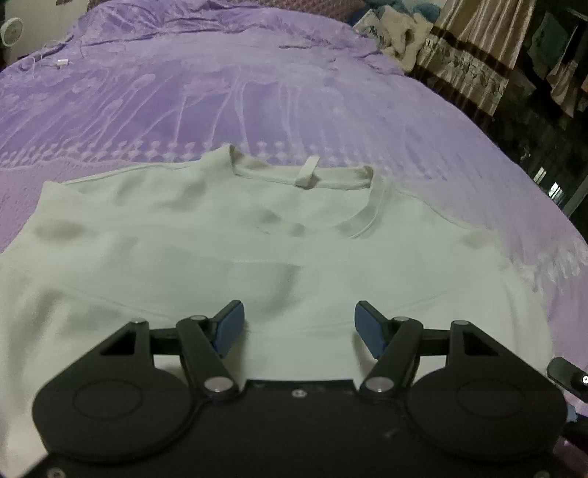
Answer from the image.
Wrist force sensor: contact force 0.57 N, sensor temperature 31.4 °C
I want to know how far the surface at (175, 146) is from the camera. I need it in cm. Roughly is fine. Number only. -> 26
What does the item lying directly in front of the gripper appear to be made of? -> Soft, thin fabric
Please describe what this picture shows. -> A white shirt lies spread out on a patterned purple bedspread, with a black gripper with blue-tipped fingers in the foreground and other fabrics in the background.
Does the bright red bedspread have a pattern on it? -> The bedspread is purple rather than bright red, and it does have a paler pattern.
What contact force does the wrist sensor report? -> 0.57 N
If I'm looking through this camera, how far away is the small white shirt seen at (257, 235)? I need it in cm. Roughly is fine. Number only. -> 21
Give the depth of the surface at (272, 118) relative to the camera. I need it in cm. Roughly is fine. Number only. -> 36
